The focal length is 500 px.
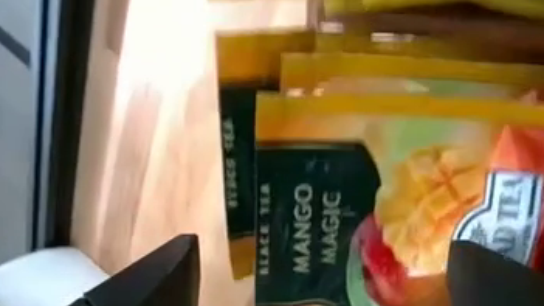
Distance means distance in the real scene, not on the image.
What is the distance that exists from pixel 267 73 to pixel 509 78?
5.3 centimetres

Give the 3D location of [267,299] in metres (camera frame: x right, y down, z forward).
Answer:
(-0.001, 0.037, 0.125)

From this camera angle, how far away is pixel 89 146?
298 mm

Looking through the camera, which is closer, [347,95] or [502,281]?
[502,281]

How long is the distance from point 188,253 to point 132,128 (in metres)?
0.185

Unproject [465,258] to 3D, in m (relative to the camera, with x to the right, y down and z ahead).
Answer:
(0.038, 0.021, 0.096)

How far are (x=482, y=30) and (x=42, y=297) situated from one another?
0.275m

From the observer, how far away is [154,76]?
0.795 feet

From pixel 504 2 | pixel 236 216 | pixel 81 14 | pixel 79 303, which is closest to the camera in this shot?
pixel 79 303

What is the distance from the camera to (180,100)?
0.237 m

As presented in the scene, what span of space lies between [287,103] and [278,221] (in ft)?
0.093

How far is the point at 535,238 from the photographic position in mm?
106

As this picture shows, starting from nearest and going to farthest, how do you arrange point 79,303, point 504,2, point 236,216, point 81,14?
point 79,303 < point 504,2 < point 236,216 < point 81,14

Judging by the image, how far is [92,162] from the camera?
0.303m

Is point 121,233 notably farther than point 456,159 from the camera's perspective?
Yes

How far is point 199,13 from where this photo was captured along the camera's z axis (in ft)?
0.698

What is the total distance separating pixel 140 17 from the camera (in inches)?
9.25

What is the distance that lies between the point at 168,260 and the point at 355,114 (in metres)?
0.048

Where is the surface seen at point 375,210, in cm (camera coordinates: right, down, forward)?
(2.3, 1.3, 11.2)

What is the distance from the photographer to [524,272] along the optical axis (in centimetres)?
8.5

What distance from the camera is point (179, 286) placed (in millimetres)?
87

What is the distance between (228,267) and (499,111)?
0.186 metres

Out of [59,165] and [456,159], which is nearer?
[456,159]
